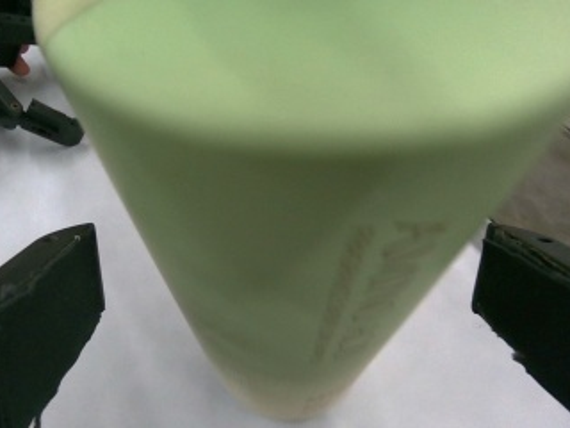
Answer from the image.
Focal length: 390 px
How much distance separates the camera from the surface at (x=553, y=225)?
20.8 centimeters

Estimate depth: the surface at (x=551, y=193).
20.1 centimeters

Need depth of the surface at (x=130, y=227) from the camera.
24.2 centimeters

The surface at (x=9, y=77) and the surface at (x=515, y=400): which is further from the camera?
The surface at (x=9, y=77)

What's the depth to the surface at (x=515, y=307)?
8.0 centimeters

